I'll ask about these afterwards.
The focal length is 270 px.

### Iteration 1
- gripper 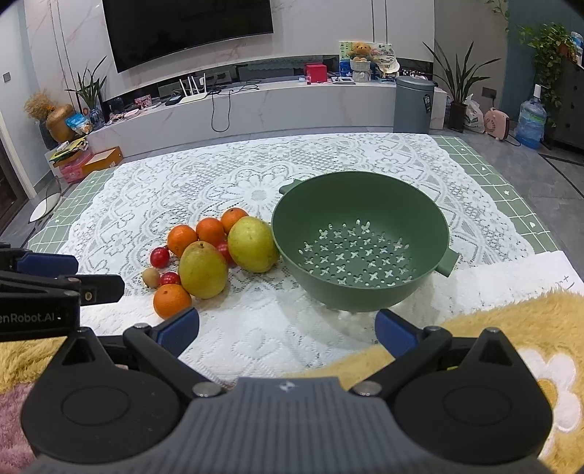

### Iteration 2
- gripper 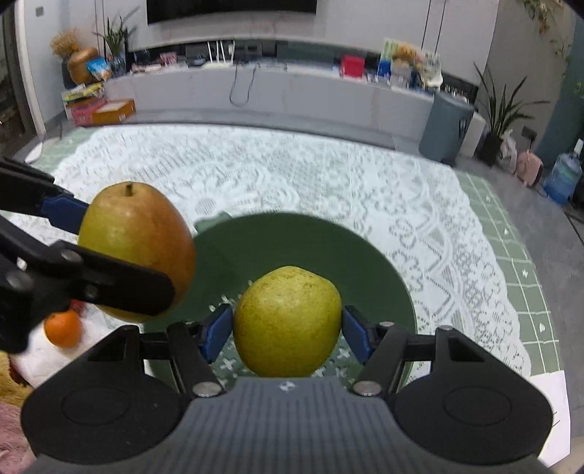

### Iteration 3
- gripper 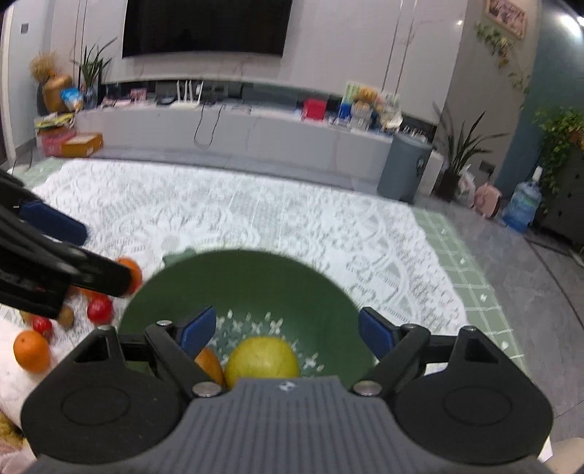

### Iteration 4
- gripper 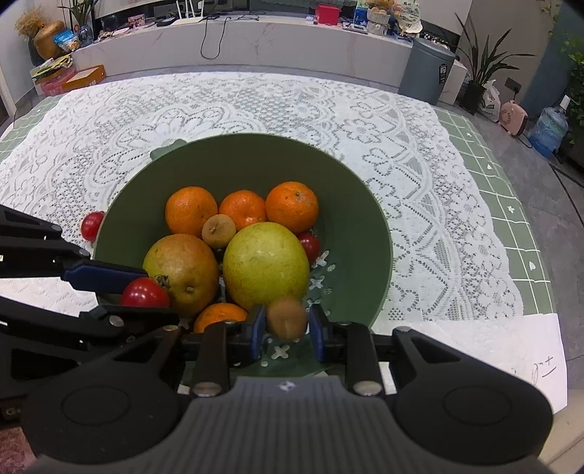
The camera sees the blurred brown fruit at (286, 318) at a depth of 14 cm.
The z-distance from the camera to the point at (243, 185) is 24 cm.
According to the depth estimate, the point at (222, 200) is 25 cm from the camera.
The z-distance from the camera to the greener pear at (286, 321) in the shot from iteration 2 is 12 cm.
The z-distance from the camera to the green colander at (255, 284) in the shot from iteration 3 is 28 cm.
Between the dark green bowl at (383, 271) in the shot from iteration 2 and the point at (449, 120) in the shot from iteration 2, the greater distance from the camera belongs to the point at (449, 120) in the shot from iteration 2.
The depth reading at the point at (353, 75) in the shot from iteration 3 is 157 cm.
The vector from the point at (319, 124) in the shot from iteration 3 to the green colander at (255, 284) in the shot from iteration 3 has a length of 156 cm.
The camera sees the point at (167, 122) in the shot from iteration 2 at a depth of 156 cm.
